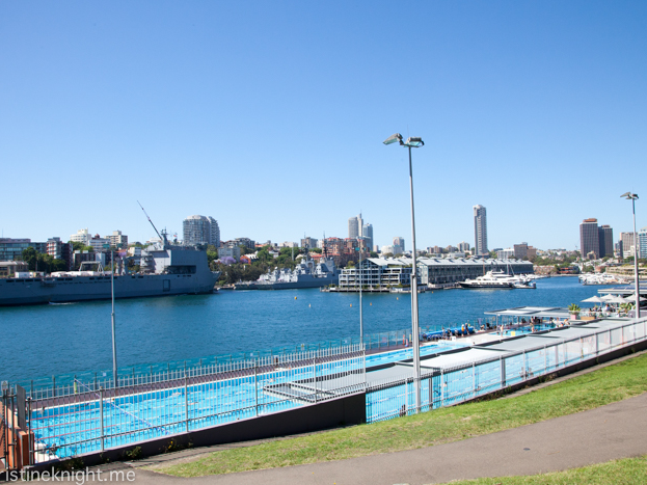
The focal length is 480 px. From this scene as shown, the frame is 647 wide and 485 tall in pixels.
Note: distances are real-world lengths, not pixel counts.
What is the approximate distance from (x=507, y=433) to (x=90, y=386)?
19.1m

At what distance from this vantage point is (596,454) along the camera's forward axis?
7093 mm

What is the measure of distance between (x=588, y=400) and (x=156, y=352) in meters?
34.0

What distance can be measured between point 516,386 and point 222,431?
904cm

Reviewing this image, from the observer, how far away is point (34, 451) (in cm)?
791

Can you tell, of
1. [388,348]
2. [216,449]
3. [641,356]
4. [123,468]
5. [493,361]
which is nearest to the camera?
[123,468]

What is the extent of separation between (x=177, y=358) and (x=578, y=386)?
28.9 meters

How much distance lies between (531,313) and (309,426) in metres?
31.0

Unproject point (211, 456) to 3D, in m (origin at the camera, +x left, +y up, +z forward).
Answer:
(2.04, -3.90, 8.63)

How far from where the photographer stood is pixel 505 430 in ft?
28.5

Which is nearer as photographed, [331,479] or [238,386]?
[331,479]

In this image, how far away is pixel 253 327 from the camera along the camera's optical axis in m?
53.8

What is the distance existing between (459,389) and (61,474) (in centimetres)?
984

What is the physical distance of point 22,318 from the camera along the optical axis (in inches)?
2550

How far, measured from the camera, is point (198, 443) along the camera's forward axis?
9.87 metres

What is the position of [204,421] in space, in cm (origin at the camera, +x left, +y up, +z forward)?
(269, -403, 1067)

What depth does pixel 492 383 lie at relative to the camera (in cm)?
1392

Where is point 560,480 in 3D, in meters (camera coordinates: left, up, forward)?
(-2.93, -2.95, 5.94)

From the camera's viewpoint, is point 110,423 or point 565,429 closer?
point 565,429

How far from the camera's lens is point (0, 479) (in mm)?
7418

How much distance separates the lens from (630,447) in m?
7.30

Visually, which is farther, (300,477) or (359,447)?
(359,447)

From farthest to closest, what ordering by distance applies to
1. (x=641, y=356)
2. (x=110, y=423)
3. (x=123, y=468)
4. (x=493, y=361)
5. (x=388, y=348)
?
(x=388, y=348) > (x=641, y=356) > (x=493, y=361) > (x=110, y=423) > (x=123, y=468)
